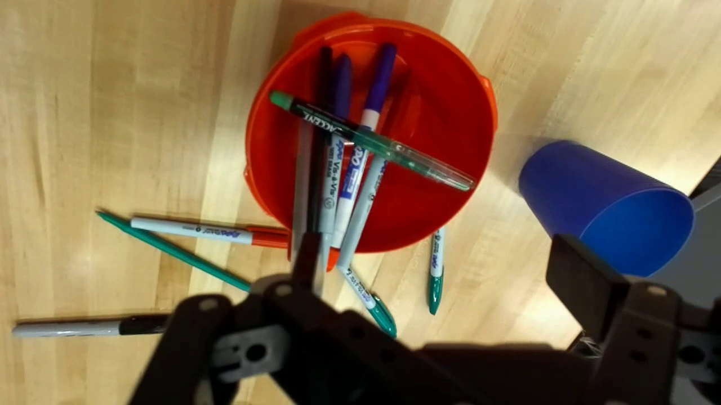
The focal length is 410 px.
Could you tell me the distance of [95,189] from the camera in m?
0.304

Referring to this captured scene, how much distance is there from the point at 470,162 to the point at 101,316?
34.0 cm

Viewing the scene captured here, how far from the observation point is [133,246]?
0.334m

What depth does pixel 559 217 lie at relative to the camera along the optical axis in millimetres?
287

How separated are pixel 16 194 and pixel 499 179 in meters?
0.371

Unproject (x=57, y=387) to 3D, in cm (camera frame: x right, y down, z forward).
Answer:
(-29.4, 17.9, 40.0)

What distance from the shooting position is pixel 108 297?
0.356 m

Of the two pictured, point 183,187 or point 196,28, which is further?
point 183,187

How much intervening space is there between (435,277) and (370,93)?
19.6cm

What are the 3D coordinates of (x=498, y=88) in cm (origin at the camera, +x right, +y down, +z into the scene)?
(10.2, -8.6, 30.9)

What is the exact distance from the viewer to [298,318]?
0.331ft

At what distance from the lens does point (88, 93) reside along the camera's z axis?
0.270 metres

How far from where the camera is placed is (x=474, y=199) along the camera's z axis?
361mm

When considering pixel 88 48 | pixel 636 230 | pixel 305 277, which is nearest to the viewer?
pixel 305 277

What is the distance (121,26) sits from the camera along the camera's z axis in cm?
25.3

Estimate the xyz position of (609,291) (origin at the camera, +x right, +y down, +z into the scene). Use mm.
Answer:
(75, 27, 124)

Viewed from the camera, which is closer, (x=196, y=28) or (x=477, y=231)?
(x=196, y=28)

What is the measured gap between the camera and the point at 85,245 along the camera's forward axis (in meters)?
0.327

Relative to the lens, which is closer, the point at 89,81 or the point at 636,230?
the point at 89,81

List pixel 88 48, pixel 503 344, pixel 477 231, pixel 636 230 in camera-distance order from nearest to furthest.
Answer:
1. pixel 88 48
2. pixel 636 230
3. pixel 477 231
4. pixel 503 344

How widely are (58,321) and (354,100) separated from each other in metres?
0.321

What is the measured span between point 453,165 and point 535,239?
0.173 metres

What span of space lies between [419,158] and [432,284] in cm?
18.2
